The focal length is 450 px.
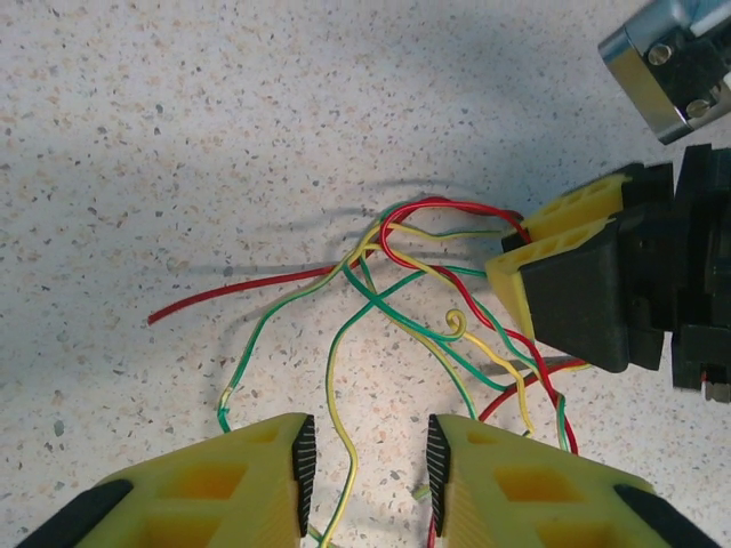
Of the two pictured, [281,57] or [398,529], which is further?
[281,57]

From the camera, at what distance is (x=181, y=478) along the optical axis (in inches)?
2.60

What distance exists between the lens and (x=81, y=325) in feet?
0.57

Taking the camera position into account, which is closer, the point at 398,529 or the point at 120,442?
the point at 120,442

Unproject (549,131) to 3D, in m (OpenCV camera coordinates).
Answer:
(0.120, -0.092, 0.288)

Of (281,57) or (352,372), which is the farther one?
(281,57)

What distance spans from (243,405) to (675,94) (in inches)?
7.37

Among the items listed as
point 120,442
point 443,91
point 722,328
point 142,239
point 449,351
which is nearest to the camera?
point 722,328

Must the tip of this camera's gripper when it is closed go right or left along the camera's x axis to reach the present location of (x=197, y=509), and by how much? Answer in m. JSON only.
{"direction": "left", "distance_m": 0.024}

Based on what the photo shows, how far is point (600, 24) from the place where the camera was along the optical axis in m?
0.34

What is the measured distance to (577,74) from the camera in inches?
12.33

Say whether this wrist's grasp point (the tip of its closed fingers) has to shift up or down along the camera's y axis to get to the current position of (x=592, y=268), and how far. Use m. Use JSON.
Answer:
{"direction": "up", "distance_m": 0.036}

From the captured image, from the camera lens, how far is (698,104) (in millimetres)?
128

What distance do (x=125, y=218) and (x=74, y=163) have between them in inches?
1.23

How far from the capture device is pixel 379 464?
0.20 m

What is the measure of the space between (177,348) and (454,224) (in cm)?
15.2

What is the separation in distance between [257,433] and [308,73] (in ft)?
0.68

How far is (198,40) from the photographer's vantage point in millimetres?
220

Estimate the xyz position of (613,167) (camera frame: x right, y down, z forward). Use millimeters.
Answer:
(170, -73, 302)

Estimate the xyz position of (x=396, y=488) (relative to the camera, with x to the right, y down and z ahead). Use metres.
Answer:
(0.014, 0.096, 0.198)

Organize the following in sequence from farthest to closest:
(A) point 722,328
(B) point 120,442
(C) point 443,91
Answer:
(C) point 443,91
(B) point 120,442
(A) point 722,328

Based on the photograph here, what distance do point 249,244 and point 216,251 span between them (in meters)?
0.01

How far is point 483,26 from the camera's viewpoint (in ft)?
0.96

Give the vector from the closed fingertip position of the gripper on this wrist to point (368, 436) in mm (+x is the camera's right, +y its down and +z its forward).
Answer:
(0, 39, 107)

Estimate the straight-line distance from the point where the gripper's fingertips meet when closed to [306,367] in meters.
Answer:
0.11

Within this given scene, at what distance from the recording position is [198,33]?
0.725 ft
